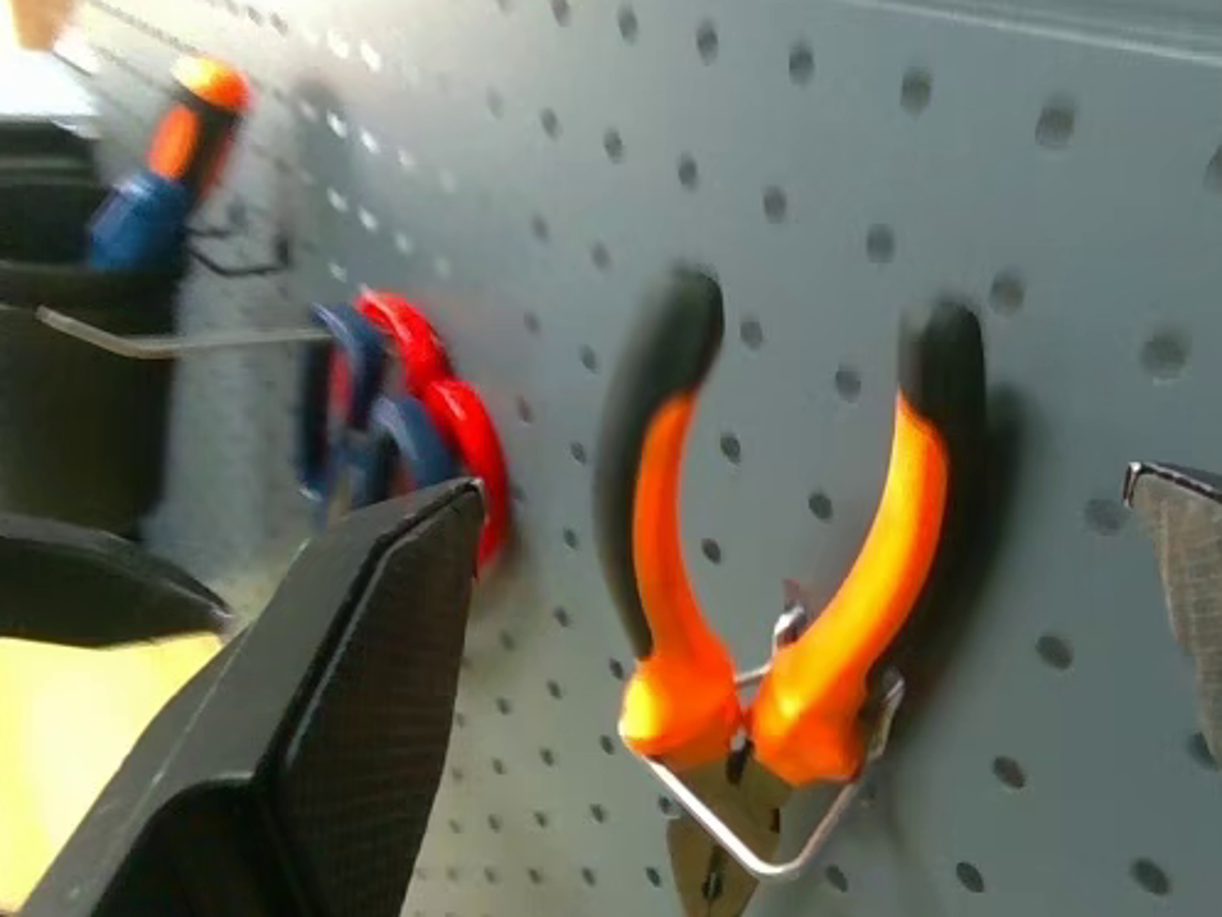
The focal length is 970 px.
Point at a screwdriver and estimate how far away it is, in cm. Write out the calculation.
Location: (138, 224)
Opposite edges: (120, 269), (222, 65)
Apparent size = √((222 - 120)² + (269 - 65)²) = 228 px
True size ≈ 8.1 cm
Depth = focal length · true size / apparent size = 970 · 8.1 / 228 = 34.5 cm
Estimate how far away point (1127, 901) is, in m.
0.150
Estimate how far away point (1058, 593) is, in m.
0.149
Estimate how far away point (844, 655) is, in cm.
16.2
